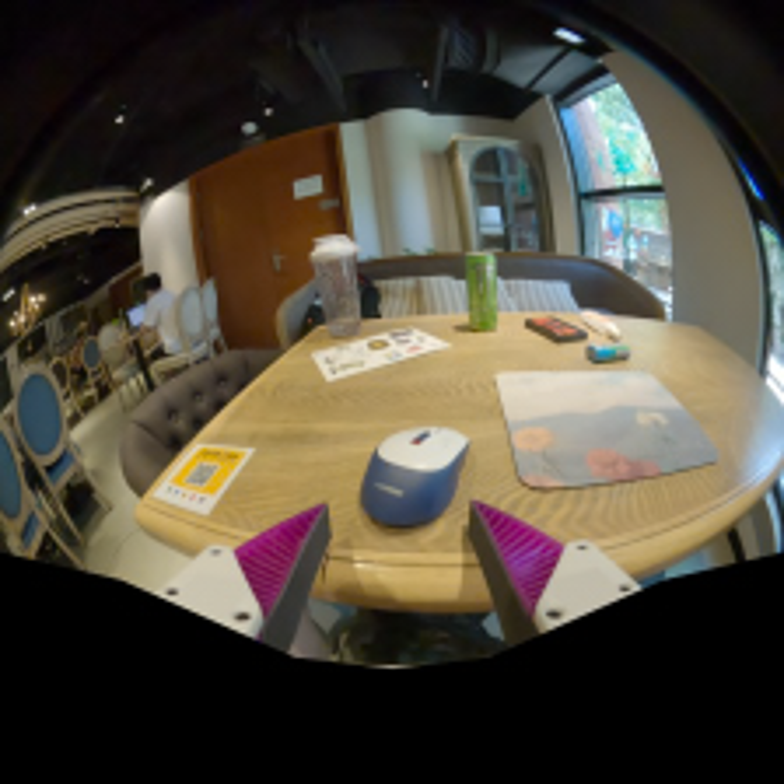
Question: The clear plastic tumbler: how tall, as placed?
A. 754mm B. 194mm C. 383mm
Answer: B

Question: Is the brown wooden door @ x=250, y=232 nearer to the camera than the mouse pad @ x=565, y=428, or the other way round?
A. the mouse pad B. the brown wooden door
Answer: A

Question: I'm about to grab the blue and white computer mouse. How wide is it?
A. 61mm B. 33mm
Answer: A

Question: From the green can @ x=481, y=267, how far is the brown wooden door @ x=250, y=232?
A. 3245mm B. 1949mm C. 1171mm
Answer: A

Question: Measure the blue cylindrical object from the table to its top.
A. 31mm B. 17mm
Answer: B

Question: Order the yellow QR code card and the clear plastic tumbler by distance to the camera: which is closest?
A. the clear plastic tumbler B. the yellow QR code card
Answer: B

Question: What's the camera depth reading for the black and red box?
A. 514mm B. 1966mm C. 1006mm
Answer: A

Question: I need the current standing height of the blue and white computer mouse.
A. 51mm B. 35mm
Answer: B

